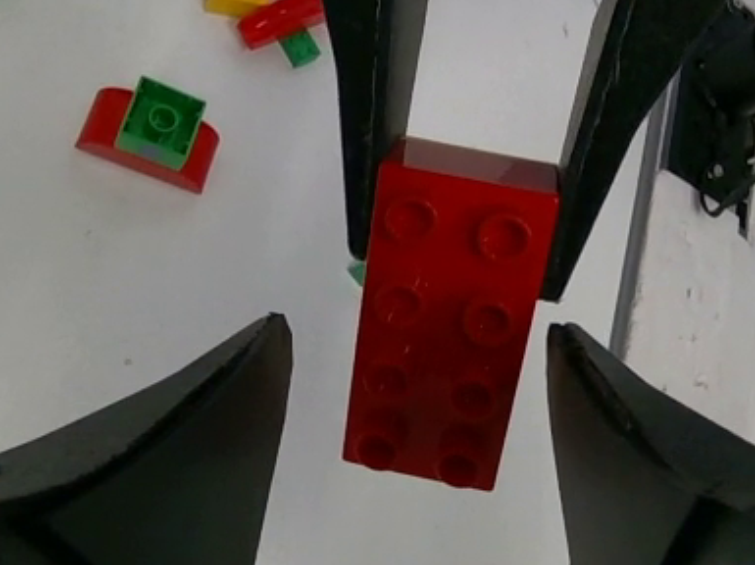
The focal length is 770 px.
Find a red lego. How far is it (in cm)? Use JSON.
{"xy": [463, 218], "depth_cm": 13.1}
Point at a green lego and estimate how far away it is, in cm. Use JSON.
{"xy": [299, 44], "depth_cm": 44.2}
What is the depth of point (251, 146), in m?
0.419
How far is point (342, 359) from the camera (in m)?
0.417
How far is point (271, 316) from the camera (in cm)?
15.2
